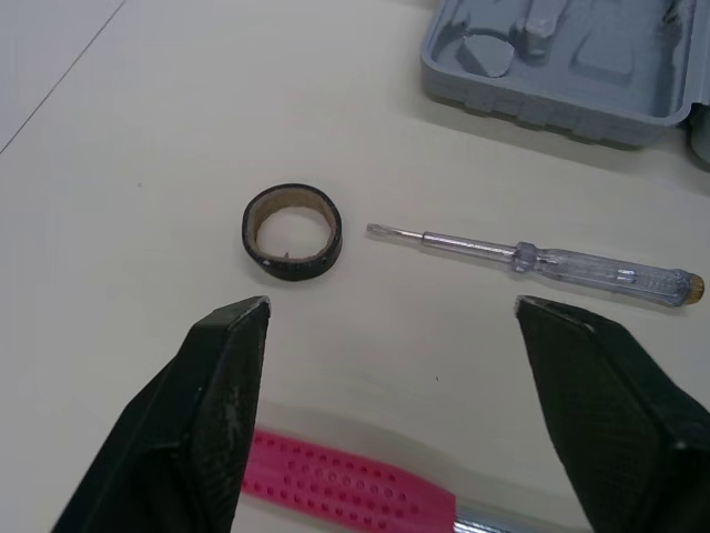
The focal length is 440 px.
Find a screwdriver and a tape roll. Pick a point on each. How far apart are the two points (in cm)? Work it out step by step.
Screwdriver: at (534, 257), depth ≈ 18.3 cm
Tape roll: at (293, 263), depth ≈ 17.6 cm
Difference across the image ≈ 10.0 cm
Depth difference = 18.3 - 17.6 = 0.7 cm
Distance = sqrt(difference across the image^2 + depth difference^2) = sqrt(10.0^2 + 0.7^2) = 10.0 cm
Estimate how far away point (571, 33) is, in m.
0.226
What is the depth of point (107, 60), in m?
0.245
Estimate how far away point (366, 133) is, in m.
0.216
